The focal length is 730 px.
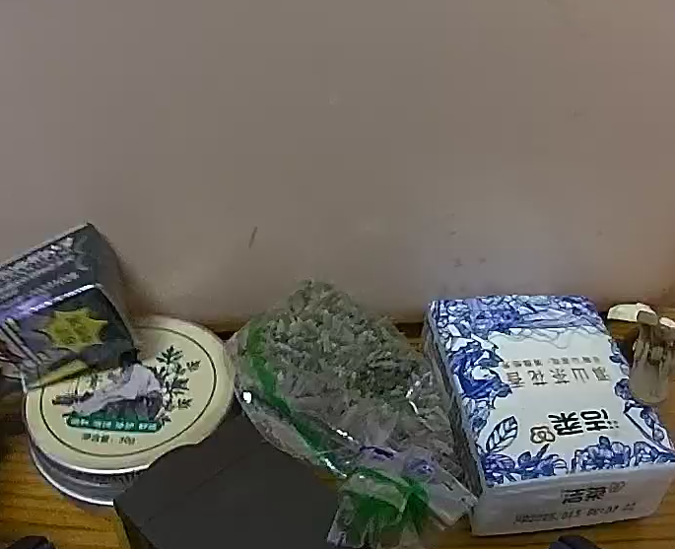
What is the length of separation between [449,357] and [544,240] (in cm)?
4.0

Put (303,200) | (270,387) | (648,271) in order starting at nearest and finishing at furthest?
(270,387)
(303,200)
(648,271)

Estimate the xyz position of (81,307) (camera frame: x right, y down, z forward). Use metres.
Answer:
(-0.056, 0.006, 0.154)

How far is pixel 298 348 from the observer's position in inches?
6.20

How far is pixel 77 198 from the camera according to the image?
0.535 feet

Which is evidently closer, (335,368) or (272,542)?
(272,542)

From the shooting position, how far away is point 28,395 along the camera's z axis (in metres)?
0.16

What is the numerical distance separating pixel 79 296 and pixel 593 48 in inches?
4.92

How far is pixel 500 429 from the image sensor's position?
15.5 centimetres

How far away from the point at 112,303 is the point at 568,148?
0.11 m

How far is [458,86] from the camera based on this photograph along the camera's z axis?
0.507ft

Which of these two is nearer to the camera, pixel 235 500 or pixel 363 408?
pixel 235 500

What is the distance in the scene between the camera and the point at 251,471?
0.430 ft

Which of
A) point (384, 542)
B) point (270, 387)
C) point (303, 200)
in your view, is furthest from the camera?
point (303, 200)

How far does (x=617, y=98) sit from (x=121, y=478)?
140 mm

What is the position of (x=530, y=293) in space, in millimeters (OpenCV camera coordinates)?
(53, 4, 196)

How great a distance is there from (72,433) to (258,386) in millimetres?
45

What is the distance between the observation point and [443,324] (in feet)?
0.61

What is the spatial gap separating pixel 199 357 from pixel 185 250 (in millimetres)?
26

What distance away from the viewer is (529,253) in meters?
0.19

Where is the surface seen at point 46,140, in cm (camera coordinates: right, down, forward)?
(-6.4, -3.1, 15.2)

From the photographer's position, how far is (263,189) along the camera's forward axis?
166 millimetres

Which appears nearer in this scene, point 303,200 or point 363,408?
point 363,408
